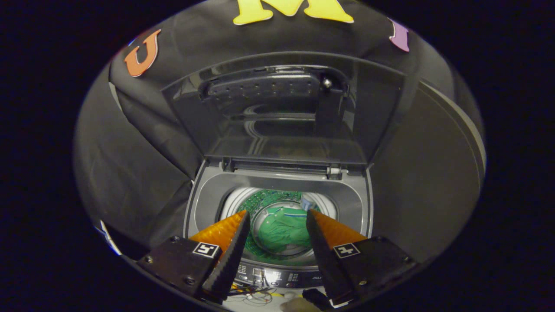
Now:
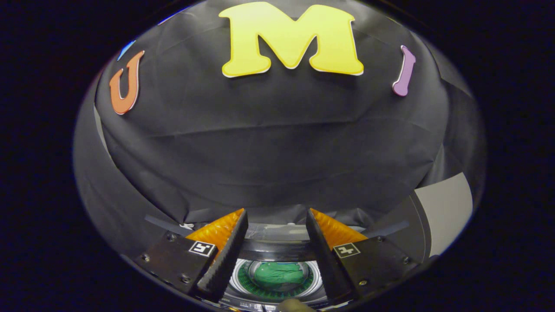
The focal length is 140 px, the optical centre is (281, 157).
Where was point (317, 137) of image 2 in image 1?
hidden
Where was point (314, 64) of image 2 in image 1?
[308, 13]
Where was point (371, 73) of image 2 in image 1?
[364, 25]
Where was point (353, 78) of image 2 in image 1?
[347, 25]
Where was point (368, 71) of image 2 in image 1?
[359, 21]
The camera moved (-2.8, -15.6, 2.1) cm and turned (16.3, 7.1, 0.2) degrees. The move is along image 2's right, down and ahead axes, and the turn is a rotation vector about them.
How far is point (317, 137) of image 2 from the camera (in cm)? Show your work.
Match in image 1: hidden, so can't triangulate
Depth ≈ 42.8 cm
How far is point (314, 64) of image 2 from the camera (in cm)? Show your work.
Match in image 1: (308, 13)
Lens distortion: too large to triangulate
Depth ≈ 25.5 cm
